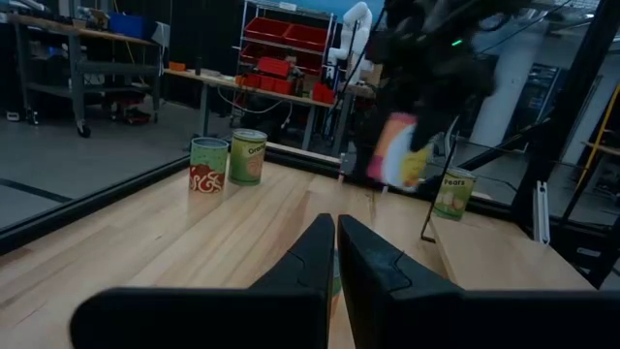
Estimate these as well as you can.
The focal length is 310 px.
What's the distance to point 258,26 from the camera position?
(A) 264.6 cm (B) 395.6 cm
(B) 395.6 cm
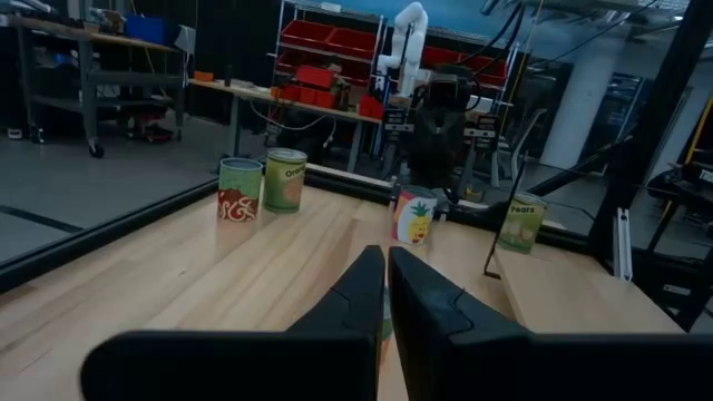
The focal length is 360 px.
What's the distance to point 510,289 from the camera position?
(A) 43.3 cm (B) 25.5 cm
(A) 43.3 cm
